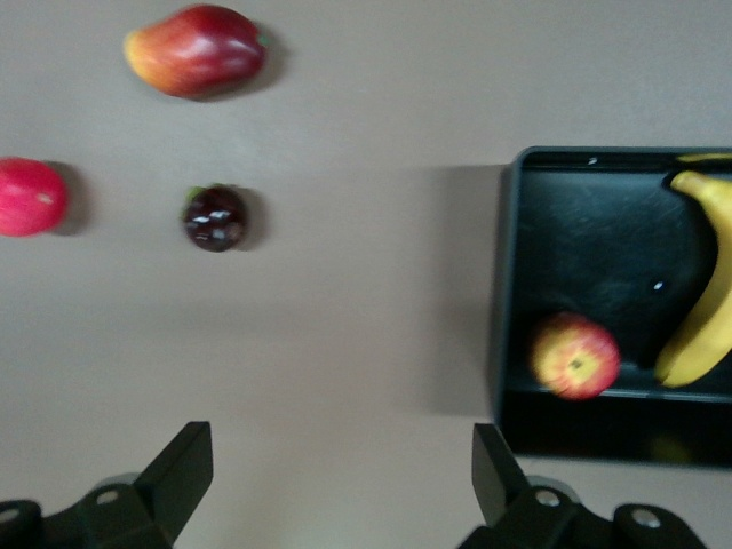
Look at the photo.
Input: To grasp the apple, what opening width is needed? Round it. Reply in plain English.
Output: Maybe 7 centimetres.
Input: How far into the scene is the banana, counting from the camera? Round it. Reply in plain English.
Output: Roughly 39 centimetres.
